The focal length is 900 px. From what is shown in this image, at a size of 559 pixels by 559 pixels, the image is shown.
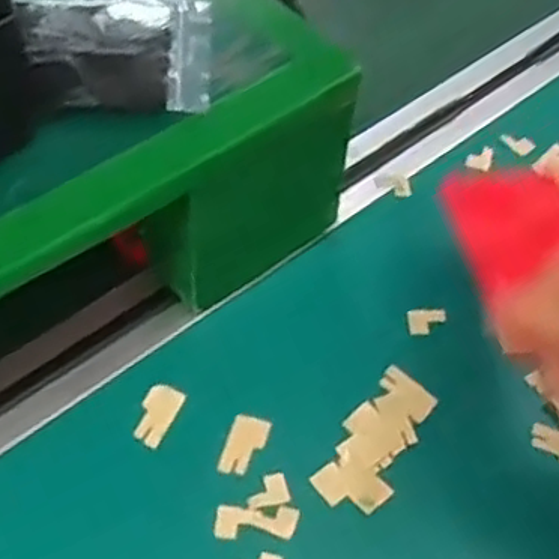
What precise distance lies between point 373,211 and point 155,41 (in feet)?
0.531

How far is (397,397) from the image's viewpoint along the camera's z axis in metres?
0.406

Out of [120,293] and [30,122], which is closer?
[30,122]

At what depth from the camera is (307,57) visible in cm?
37.5

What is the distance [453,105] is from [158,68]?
20.4cm

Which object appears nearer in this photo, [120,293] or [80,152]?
[80,152]

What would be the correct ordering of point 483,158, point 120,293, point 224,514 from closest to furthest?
point 224,514
point 120,293
point 483,158

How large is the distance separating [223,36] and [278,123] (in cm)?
5.0

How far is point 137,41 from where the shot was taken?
365 mm

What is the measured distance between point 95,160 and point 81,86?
35 millimetres

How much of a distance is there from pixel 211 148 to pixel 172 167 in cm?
1.8

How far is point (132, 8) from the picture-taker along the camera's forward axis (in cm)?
38.0

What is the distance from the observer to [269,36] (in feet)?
1.248

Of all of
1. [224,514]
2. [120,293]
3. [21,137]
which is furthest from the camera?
[120,293]

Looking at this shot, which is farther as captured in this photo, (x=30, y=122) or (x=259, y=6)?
(x=259, y=6)

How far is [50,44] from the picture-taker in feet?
1.189

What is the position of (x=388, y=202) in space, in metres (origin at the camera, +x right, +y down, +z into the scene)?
(0.059, -0.042, 0.479)

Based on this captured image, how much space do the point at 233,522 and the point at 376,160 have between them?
0.709 ft

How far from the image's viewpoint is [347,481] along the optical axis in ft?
1.249

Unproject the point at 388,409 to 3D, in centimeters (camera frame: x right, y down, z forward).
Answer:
(4.9, 5.8, 40.2)

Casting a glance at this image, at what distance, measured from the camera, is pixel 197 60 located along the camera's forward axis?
36.9 centimetres

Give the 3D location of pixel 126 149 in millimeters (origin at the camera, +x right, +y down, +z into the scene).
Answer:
(-58, -50, 343)

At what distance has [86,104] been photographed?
34.9cm
